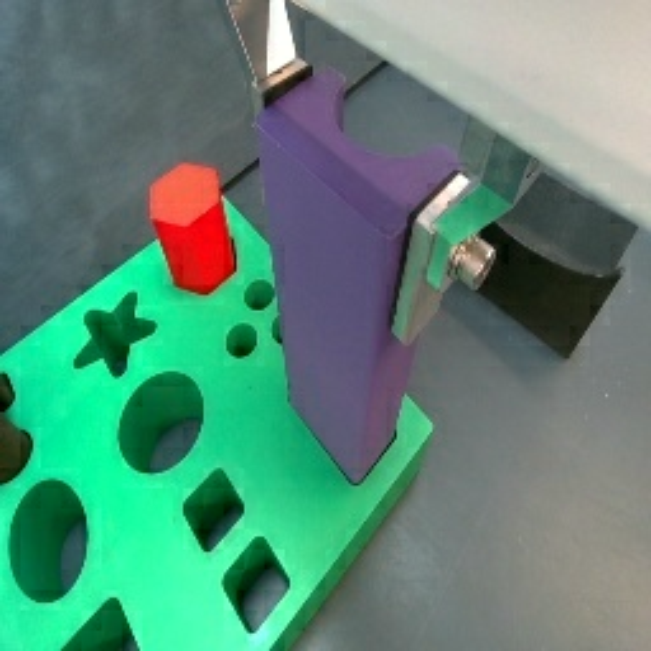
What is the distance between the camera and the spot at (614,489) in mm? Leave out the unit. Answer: 268
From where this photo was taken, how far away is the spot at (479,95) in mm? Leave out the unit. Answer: 69
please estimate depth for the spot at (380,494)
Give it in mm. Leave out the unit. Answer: 223
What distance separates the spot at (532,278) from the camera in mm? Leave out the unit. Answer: 305
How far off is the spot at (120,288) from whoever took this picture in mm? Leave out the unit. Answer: 298
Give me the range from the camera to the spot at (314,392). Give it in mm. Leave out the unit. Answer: 207
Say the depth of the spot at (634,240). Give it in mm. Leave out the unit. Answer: 372
